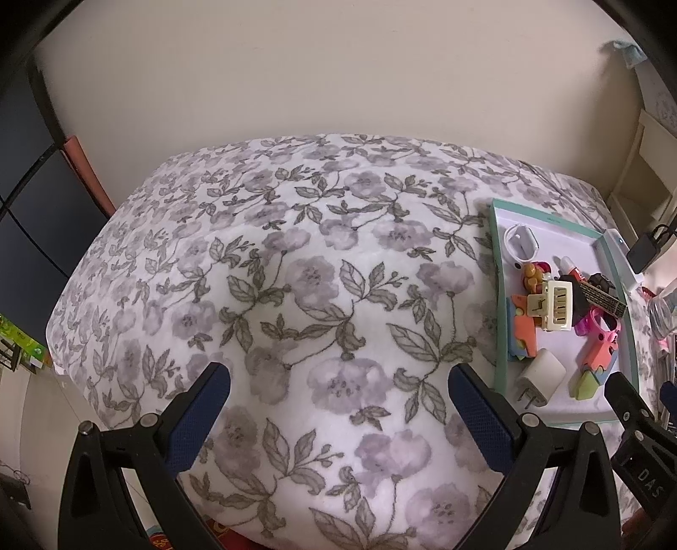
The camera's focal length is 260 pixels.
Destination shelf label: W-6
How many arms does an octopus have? An octopus has eight arms.
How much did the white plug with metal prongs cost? Can't tell from the photo
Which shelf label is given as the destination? The destination shelf label is W-6.
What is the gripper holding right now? Nothing
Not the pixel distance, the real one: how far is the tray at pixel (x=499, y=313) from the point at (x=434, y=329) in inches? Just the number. 2.9
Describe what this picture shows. An open black gripper is above a surface covered with a floral cloth, with a teal-rimmed tray of small colorful items and a white plug on the right.
